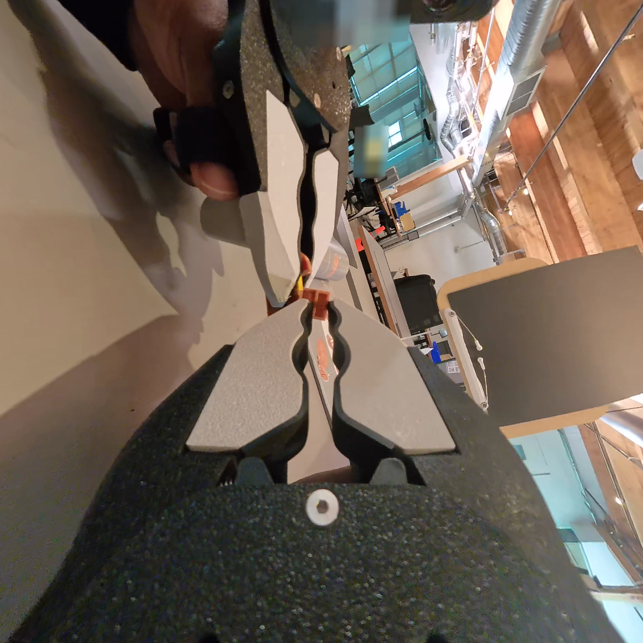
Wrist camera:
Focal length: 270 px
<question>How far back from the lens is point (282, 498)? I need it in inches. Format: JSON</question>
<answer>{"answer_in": 2.0}</answer>
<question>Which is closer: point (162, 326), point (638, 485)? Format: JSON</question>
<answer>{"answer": "point (162, 326)"}</answer>
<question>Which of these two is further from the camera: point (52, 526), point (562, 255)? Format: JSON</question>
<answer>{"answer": "point (562, 255)"}</answer>
